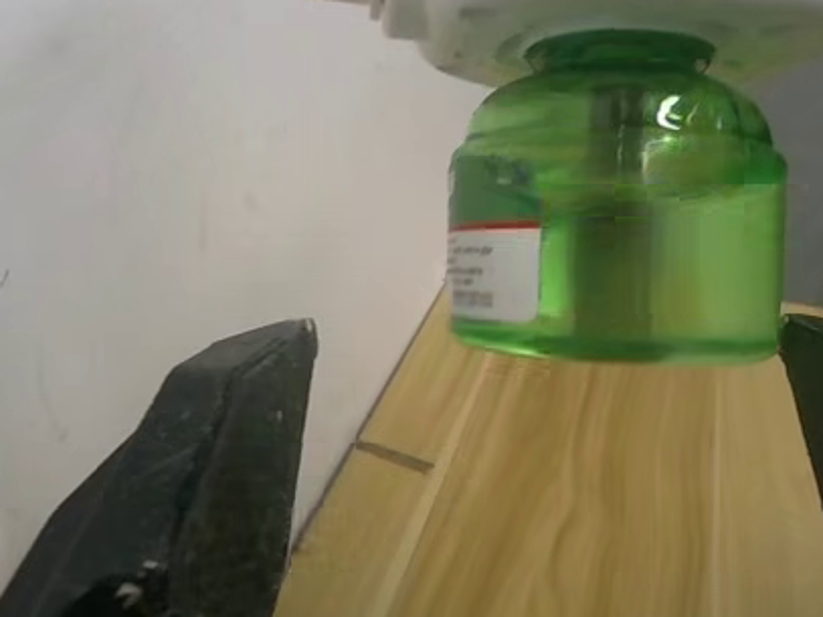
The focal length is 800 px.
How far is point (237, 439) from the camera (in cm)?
7.2
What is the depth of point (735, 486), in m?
0.42
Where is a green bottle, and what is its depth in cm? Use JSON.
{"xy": [617, 181], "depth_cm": 9.0}
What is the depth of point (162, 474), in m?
0.07
